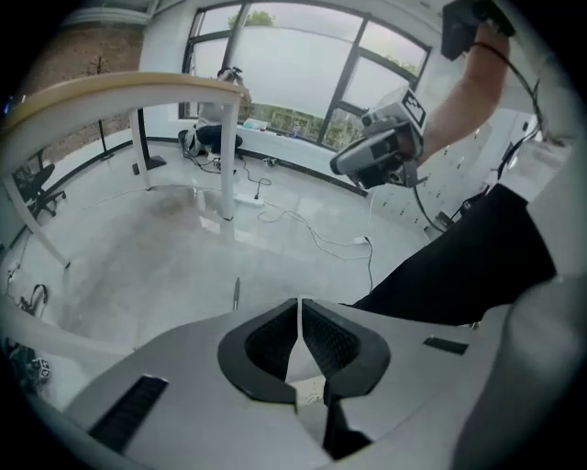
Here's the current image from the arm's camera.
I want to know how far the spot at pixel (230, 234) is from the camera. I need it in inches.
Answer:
30.9 in
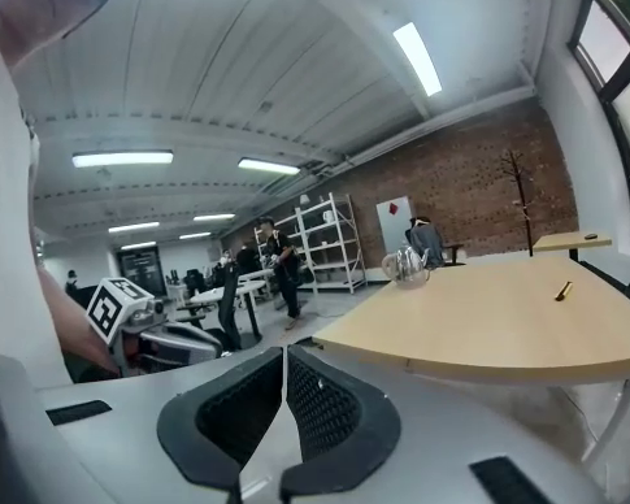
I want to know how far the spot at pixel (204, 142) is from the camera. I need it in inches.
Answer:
78.3 in
